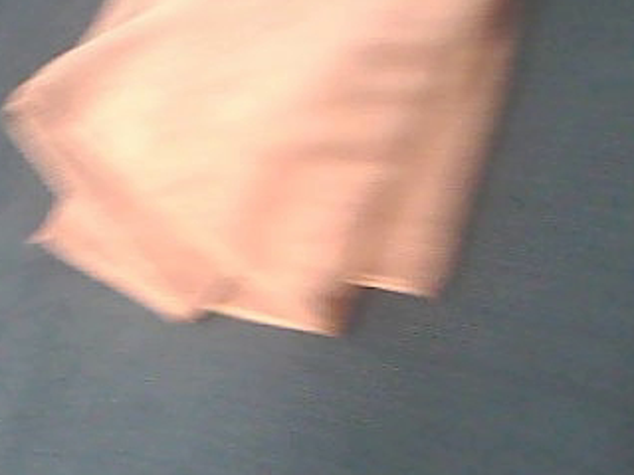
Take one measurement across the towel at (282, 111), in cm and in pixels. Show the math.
Real size ≈ 18.3 cm
Edges: (49, 65), (482, 151)
Apparent size = √((482 − 49)² + (151 − 65)²) = 441 px
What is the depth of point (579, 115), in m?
0.360
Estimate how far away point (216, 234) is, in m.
0.377
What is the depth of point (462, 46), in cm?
36.7
